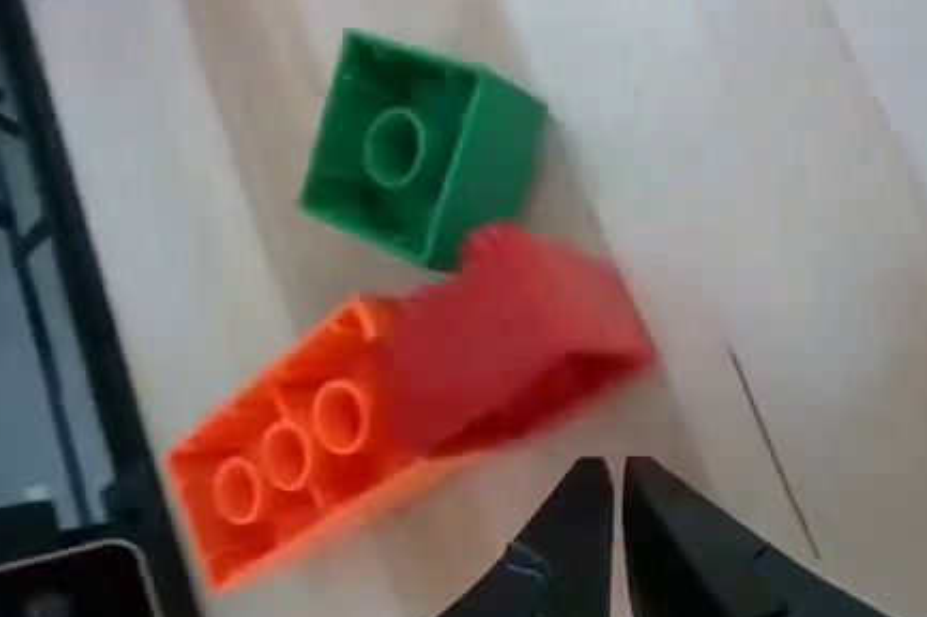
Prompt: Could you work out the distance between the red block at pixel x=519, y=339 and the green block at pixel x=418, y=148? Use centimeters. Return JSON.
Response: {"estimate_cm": 4.4}

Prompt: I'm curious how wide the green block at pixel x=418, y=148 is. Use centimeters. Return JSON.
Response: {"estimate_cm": 3.8}

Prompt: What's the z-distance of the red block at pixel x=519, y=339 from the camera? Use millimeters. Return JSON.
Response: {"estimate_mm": 104}

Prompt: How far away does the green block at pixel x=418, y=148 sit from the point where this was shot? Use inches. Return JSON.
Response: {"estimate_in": 4.8}

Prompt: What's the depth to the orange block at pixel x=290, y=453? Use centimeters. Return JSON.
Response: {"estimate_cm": 13.4}

